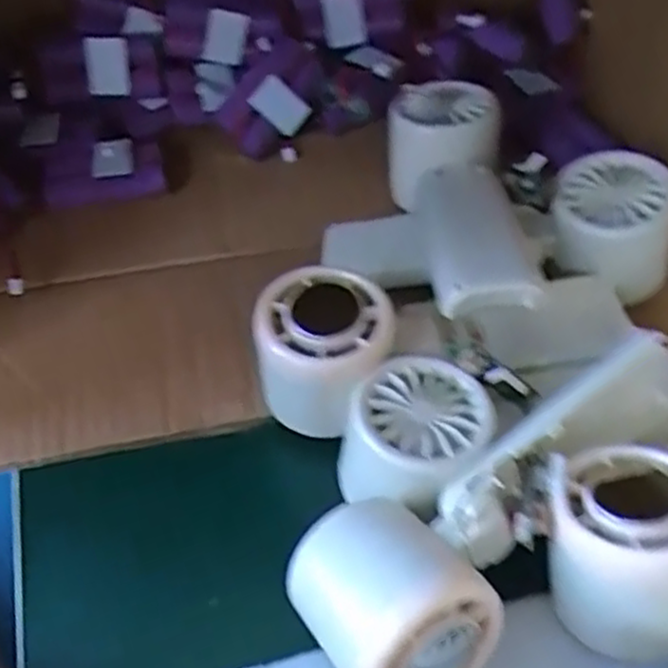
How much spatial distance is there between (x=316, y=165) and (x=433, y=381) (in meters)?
0.187

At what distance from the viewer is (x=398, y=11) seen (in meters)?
0.451

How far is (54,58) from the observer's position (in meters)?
0.421

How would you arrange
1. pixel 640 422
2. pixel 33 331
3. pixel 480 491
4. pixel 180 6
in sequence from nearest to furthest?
pixel 480 491 → pixel 640 422 → pixel 33 331 → pixel 180 6

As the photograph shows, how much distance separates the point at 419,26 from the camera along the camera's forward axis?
0.447m

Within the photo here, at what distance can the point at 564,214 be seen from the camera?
354mm

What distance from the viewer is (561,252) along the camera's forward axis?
0.364m

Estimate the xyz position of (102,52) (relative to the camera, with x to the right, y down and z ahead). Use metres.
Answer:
(-0.130, -0.158, 0.427)

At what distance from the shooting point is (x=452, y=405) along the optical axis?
29.2 cm

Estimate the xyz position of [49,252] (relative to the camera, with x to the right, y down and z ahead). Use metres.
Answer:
(-0.151, -0.043, 0.403)

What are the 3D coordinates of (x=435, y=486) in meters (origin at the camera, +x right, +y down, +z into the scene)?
(0.036, 0.055, 0.272)

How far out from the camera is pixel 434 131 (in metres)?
0.374

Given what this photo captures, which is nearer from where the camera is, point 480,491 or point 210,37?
point 480,491

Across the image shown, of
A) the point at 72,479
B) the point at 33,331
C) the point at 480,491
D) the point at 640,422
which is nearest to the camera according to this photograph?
the point at 480,491

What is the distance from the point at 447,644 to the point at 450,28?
0.343 metres

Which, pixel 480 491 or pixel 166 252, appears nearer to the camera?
pixel 480 491

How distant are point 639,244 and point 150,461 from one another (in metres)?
0.240

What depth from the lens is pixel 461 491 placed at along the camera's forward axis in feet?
0.867

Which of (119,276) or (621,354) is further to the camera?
(119,276)

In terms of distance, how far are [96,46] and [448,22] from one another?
0.204m

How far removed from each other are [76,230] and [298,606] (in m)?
0.241

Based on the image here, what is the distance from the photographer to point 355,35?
451 millimetres

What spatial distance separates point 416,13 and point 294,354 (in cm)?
24.9
